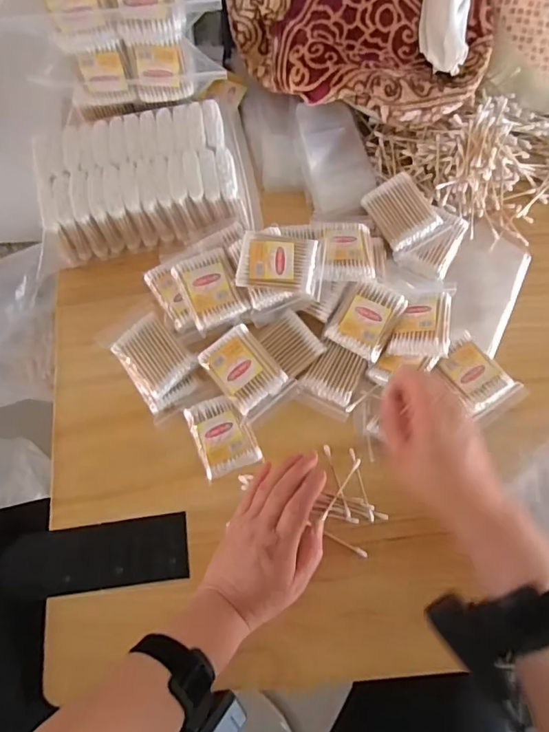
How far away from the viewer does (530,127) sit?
0.554 metres

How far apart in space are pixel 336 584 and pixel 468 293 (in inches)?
13.05

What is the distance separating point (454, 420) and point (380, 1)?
0.446 meters

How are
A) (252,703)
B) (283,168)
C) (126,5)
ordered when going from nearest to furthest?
(126,5) → (283,168) → (252,703)

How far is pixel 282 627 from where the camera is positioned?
46.5 cm

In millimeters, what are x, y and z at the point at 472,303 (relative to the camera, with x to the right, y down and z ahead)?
(215, -68, 544)

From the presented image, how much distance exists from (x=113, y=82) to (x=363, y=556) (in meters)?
0.526

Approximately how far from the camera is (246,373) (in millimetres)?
492

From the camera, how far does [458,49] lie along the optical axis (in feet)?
1.656

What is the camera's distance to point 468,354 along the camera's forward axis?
1.667 ft

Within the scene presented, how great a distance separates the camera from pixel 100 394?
0.527m

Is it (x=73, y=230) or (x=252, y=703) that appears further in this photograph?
(x=252, y=703)

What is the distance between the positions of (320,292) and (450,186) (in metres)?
0.202

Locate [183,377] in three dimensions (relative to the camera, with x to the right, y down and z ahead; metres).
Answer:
(-0.093, 0.012, 0.511)

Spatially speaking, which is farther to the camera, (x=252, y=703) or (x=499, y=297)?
(x=252, y=703)

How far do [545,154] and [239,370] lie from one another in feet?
1.457

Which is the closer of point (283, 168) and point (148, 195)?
point (148, 195)

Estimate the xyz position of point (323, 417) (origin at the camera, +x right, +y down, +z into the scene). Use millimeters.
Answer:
(49, 52, 505)

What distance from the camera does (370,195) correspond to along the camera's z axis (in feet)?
1.807

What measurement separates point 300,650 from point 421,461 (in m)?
0.220

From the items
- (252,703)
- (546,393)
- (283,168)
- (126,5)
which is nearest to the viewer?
(126,5)

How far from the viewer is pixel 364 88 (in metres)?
0.506

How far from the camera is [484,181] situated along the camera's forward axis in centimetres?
54.7
